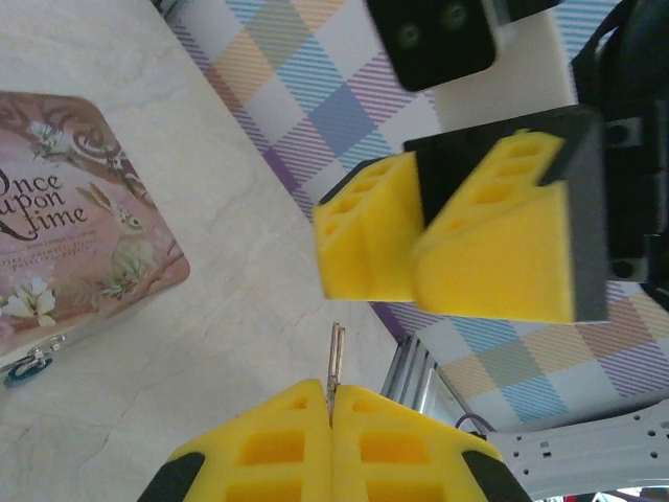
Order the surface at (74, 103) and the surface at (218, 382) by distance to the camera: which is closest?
The surface at (74, 103)
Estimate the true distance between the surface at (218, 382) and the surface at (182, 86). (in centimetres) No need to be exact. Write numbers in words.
Forty-three centimetres
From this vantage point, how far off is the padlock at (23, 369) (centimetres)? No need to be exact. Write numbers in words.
Twenty-six centimetres
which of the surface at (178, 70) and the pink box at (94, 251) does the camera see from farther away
The surface at (178, 70)
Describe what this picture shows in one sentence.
Yellow gripper fingers at the bottom hold a thin metal object over a pale marbled surface, with a decorated pink tin on the left, another yellow-fingered gripper at the upper right and a pastel checked cloth behind it.
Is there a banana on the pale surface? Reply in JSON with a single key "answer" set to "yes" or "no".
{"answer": "no"}
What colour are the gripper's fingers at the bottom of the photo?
Yellow
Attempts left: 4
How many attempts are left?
4 attempts
